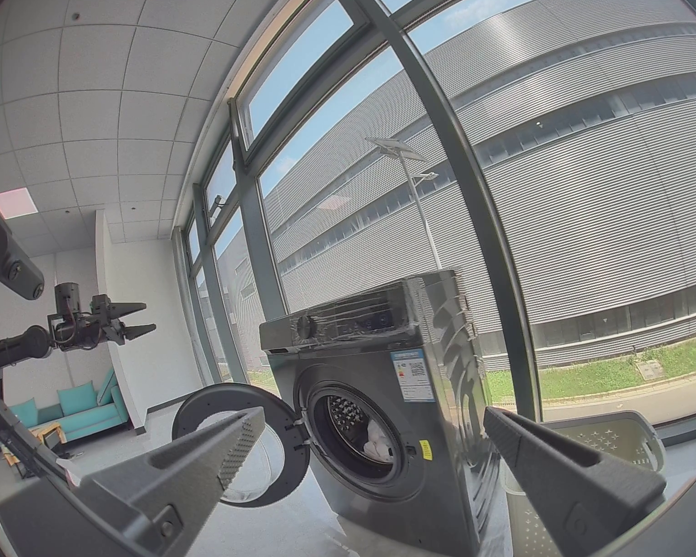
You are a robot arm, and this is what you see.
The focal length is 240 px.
[request] how about the point at <220, 278>, is it farther than 20 feet from the camera
[reply] no
[request] Report the depth value at the point at <470, 101>. I need it in feet.
[reply] 2.4 feet
[request] Is the point at <462, 184> nearer than 3 feet to the camera or not?
[reply] yes
[request] Let me check the distance from the point at <162, 326> to the point at <462, 184>. I need it in feet.
[reply] 15.5 feet
